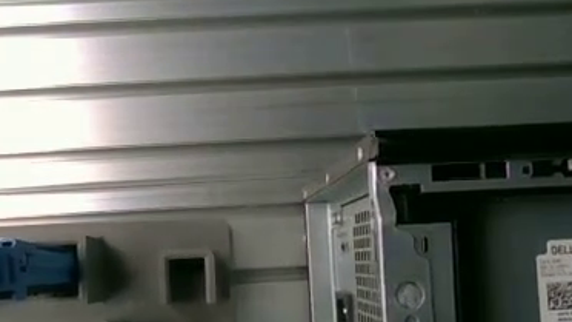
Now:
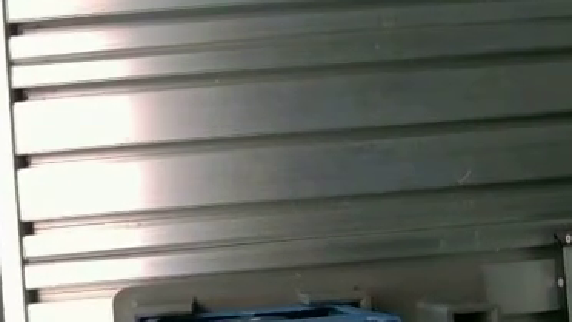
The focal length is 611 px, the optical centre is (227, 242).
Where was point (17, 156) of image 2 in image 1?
out of view
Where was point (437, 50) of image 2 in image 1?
[196, 11]
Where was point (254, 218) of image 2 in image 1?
[11, 168]
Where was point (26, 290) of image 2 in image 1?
out of view
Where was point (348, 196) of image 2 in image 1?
[103, 150]
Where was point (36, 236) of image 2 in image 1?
out of view
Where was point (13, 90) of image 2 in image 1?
out of view
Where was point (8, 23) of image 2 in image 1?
out of view
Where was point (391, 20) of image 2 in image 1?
out of view
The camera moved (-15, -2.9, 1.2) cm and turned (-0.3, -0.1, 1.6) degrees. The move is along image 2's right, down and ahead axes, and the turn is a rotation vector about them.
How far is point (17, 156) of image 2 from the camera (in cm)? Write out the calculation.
Match in image 1: out of view, so can't triangulate
Depth by eye: about 36.3 cm
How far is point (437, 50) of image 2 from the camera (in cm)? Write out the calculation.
Match in image 1: (196, 11)
Lens distortion: small
Without the rotation = (196, 11) rotated by (0.3, 0.1, -1.6) degrees = (191, 8)
Shift in x = 191 - 437 = -246 px
Pixels from centre = 191 - 227 = -36 px
Depth = (focal length * move right - pixels from centre * move ahead) / shift = (611 * (-15) - (-36) * 1.2) / (-246) = (-9165 - (-43.2)) / (-246) = -9121.8 / (-246) = 37.1 cm
